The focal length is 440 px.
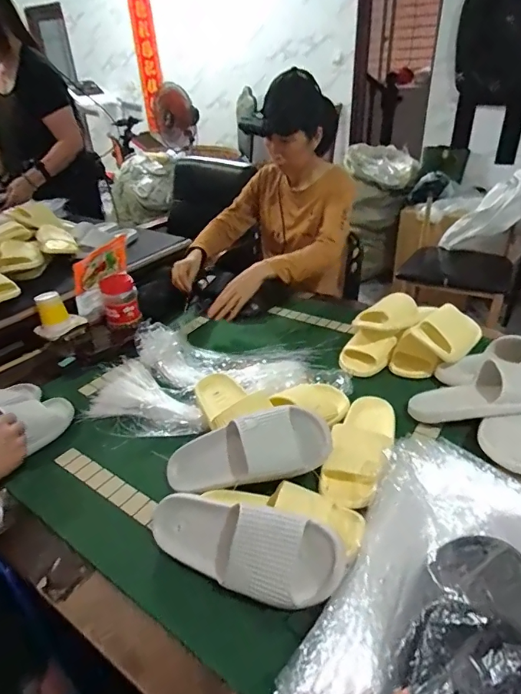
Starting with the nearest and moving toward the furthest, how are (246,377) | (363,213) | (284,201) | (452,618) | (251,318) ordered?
1. (452,618)
2. (246,377)
3. (251,318)
4. (284,201)
5. (363,213)

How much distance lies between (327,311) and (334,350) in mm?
295

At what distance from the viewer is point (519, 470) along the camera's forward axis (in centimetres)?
61.5

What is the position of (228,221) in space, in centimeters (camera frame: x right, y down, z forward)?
(-10.2, -40.1, 140.9)

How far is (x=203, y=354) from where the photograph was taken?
97.7cm

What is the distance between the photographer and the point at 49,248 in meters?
1.204

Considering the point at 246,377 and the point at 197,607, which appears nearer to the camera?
the point at 197,607

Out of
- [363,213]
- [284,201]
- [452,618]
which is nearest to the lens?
[452,618]

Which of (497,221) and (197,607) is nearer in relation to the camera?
(197,607)

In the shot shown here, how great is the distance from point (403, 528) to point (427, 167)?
2.210 metres

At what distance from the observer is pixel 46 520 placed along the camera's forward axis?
662 mm

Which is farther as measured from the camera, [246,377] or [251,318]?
[251,318]

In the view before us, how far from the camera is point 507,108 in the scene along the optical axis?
6.673ft

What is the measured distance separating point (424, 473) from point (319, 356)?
429mm

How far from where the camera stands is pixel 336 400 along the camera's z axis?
0.799m

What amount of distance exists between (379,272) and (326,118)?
1.249m

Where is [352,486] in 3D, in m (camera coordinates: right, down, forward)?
(0.138, 0.210, 0.664)

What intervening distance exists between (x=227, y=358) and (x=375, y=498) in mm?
462

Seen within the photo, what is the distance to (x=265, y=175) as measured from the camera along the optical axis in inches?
53.07

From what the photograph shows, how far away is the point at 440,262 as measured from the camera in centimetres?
208.0

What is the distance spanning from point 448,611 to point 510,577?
0.263 feet

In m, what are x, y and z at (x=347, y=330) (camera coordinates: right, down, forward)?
(0.215, -0.040, 1.093)

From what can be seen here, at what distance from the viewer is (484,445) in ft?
2.247
